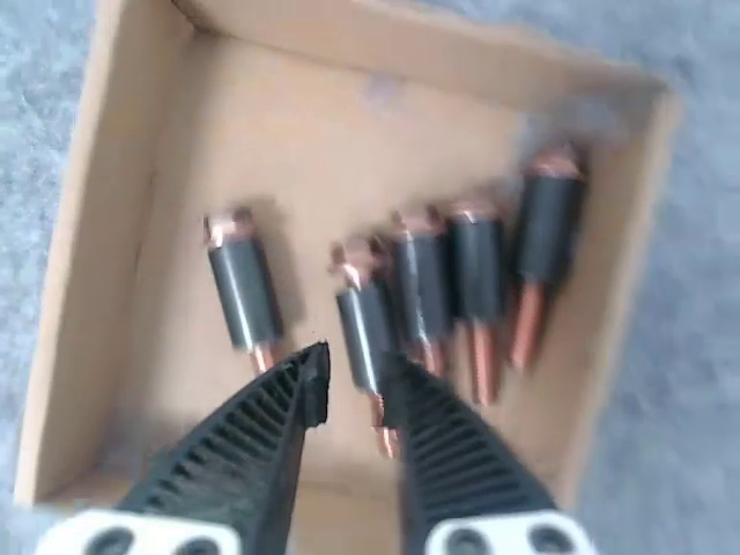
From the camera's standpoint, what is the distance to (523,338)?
0.20 m

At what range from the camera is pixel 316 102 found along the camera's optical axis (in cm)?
19.6

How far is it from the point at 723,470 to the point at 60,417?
0.892 feet

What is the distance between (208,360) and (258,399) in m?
0.10

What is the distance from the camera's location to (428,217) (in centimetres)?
18.9

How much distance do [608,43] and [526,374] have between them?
14.1cm

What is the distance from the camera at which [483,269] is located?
189mm

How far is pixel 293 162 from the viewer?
197 mm

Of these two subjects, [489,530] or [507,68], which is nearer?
[489,530]

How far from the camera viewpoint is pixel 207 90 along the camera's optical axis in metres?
0.19

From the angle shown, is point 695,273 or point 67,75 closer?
point 67,75

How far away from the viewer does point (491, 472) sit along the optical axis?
3.49 inches

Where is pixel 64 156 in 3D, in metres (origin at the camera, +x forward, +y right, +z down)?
(0.191, -0.116, -0.044)

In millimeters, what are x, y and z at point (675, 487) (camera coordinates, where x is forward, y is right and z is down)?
(235, 132, 94)

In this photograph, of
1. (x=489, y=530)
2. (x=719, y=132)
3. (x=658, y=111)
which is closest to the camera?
(x=489, y=530)

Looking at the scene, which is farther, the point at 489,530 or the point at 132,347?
the point at 132,347

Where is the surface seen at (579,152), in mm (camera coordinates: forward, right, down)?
(201, 76, -49)

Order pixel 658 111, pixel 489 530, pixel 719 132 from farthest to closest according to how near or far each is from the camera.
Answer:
pixel 719 132
pixel 658 111
pixel 489 530

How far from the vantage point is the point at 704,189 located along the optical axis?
0.23m

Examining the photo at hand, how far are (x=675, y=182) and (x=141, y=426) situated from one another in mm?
241

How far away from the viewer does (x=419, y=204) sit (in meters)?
0.20

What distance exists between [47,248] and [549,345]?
191 millimetres

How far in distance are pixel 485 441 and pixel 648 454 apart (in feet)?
0.58
